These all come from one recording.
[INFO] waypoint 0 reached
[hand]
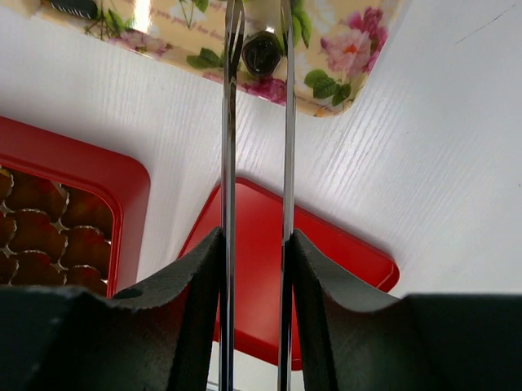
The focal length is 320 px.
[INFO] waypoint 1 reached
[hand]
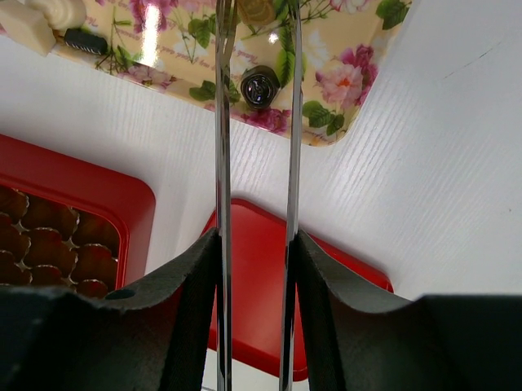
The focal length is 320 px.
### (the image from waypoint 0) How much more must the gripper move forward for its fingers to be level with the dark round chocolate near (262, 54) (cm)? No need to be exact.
12 centimetres.

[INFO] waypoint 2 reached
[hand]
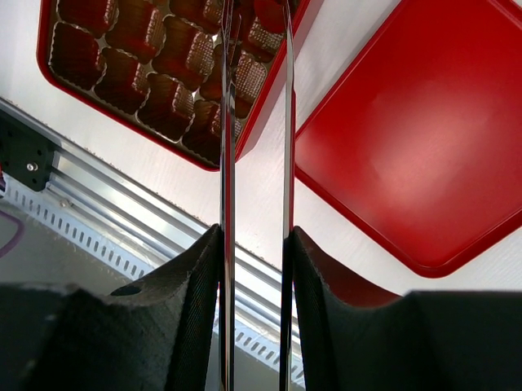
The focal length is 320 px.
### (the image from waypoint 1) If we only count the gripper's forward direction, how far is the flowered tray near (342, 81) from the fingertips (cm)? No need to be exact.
12 centimetres.

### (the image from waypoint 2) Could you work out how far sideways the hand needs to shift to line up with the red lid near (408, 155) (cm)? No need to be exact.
Right by 12 centimetres.

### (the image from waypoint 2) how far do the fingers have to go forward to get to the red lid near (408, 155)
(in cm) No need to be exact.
11 centimetres.

